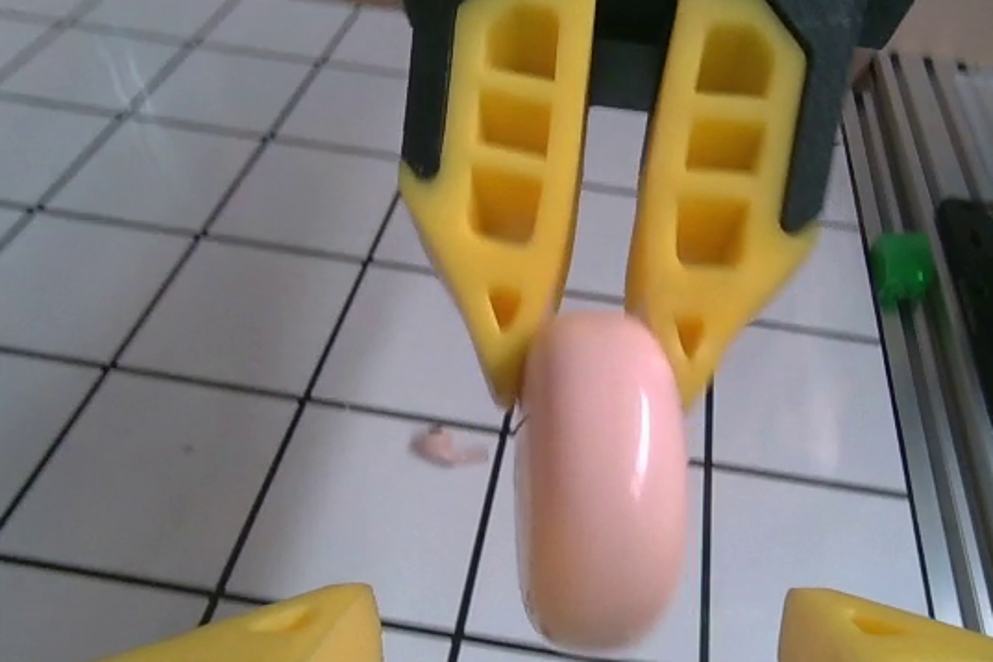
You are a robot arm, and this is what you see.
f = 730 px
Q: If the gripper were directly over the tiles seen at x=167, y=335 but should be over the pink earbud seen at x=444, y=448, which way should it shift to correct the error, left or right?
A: right
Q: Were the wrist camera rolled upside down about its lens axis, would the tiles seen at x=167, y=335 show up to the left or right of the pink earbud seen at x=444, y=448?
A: right
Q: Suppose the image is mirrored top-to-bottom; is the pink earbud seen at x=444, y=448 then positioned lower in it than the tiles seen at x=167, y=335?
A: no
